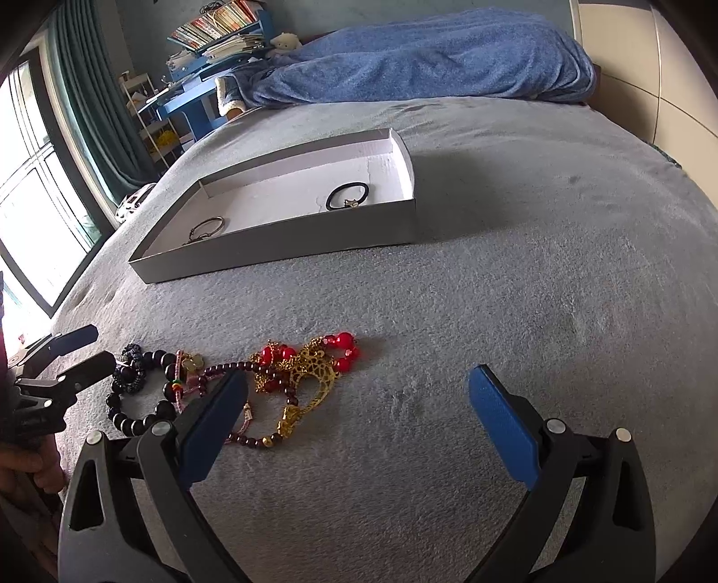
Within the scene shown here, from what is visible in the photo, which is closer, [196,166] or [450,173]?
[450,173]

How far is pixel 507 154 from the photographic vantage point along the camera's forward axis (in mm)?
295

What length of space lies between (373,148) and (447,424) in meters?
0.32

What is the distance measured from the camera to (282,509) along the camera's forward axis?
97 mm

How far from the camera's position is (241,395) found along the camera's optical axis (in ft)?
0.33

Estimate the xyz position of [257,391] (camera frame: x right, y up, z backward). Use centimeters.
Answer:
(-5.5, -5.5, -14.2)

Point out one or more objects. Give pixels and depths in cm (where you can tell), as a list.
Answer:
- black hair tie [348, 196]
- thin bangle [207, 228]
- grey bed cover [539, 269]: 16.1 cm
- black bead bracelet [139, 404]
- window [27, 224]
- dark red bead bracelet [251, 404]

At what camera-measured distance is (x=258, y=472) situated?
111 millimetres

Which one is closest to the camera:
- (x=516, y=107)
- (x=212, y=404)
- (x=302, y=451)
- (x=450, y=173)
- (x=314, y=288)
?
(x=212, y=404)

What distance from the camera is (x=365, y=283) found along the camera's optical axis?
0.609 ft

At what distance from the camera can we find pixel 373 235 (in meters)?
0.20

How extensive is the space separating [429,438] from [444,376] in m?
0.03

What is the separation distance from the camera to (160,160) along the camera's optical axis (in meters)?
1.57

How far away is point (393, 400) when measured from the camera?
128 millimetres

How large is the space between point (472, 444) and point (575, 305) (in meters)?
0.11

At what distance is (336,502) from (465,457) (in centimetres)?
6.1

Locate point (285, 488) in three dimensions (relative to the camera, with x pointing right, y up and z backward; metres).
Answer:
(-0.033, -0.092, -0.104)

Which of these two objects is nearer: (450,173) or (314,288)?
(314,288)
